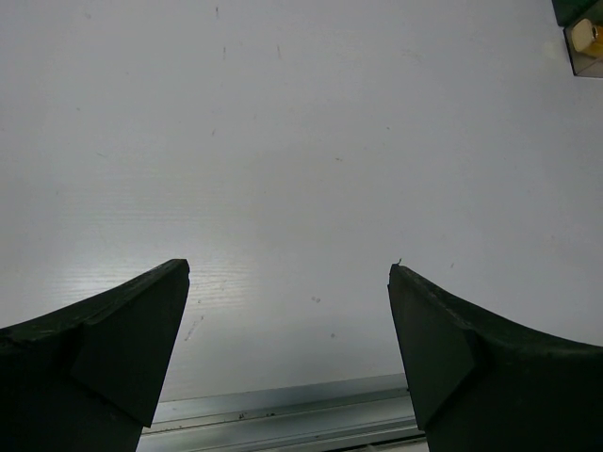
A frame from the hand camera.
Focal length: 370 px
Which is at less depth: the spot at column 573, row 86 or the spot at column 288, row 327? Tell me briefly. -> The spot at column 288, row 327 is closest.
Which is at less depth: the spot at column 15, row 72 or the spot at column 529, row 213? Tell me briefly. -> The spot at column 15, row 72 is closest.
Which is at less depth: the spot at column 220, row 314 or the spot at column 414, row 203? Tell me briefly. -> The spot at column 220, row 314 is closest.
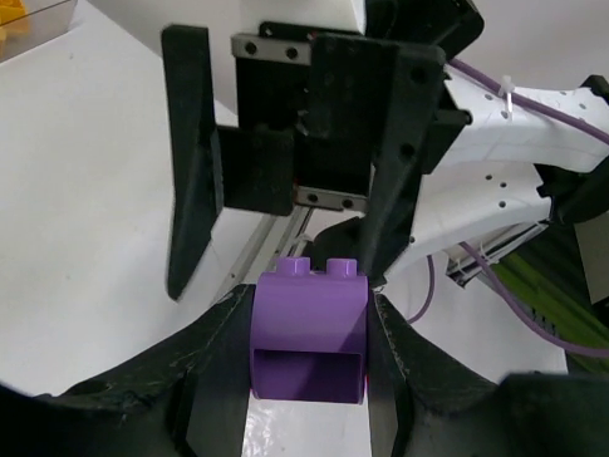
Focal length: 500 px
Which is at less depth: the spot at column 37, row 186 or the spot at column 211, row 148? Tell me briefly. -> The spot at column 211, row 148 is closest.
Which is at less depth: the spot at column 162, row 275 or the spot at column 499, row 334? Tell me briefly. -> The spot at column 162, row 275 is closest.
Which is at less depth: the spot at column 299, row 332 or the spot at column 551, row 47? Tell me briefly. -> The spot at column 299, row 332 is closest.
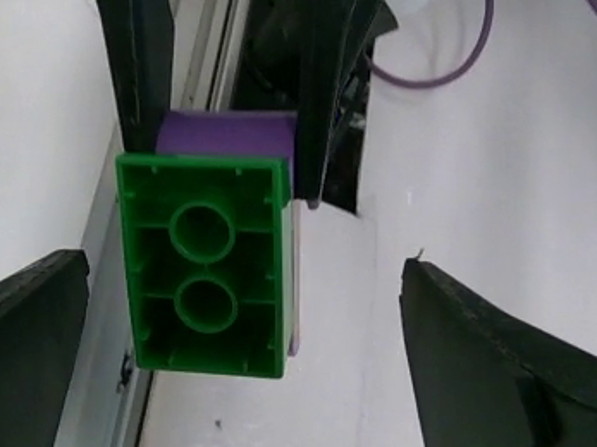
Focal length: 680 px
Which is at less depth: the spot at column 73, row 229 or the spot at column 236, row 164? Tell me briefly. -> The spot at column 236, row 164 is closest.
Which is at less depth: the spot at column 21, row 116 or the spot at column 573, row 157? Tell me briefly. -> The spot at column 21, row 116 is closest.
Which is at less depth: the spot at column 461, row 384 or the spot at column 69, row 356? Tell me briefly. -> The spot at column 461, row 384 is closest.
